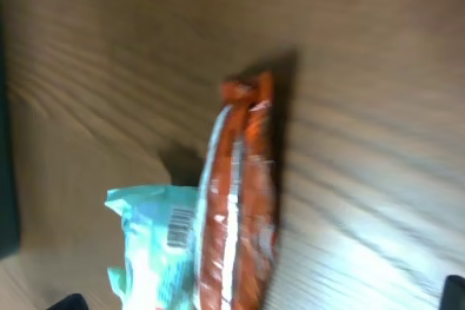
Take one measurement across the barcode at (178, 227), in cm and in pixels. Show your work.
Physical size ≈ 2.2 cm
Edges: (176, 246), (182, 208)
Apparent size = √((182 - 176)² + (246 - 208)²) = 38 px
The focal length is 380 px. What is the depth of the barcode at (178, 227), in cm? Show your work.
Depth = focal length × physical size / apparent size = 380 × 2.2 / 38 = 22.0 cm
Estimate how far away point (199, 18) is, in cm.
22.3
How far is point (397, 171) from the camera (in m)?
0.174
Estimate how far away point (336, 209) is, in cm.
19.6
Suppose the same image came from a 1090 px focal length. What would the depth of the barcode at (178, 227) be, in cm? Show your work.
Depth = focal length × physical size / apparent size = 1090 × 2.2 / 38 = 63.1 cm
